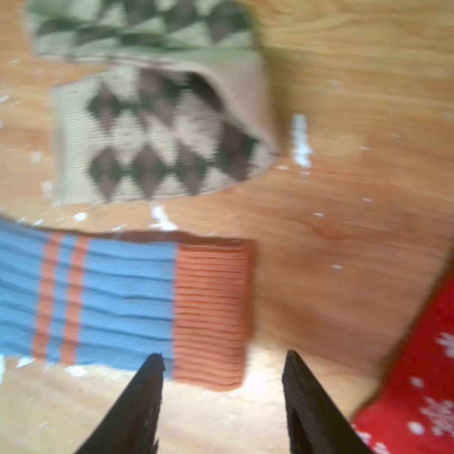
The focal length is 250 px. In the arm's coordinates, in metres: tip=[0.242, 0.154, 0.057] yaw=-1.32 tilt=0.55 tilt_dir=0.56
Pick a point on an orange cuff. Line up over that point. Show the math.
Orange cuff: pixel (210, 314)
Going straight down, the gripper lands at: (240, 327)
Offset right in the image ≈ -0.017 m
Offset up in the image ≈ 0.004 m
Image right, in the arm's axes = (cos(yaw), sin(yaw)) = (cos(-1.32), sin(-1.32)) = (0.248, -0.969)
Image up, in the arm's axes = (-sin(yaw), cos(yaw)) = (0.969, 0.248)
Move = offset right × image right + offset up × image up = -0.017 × (0.248, -0.969) + 0.004 × (0.969, 0.248) = (0.000, 0.017) m
Target = tip + move = (0.242, 0.154) + (0.000, 0.017) = (0.242, 0.171) m
Distance to move = √(0.000² + 0.017²) = 0.017 m
Lined up already (within 0.02 m)? 0.017 < 0.02, so yes
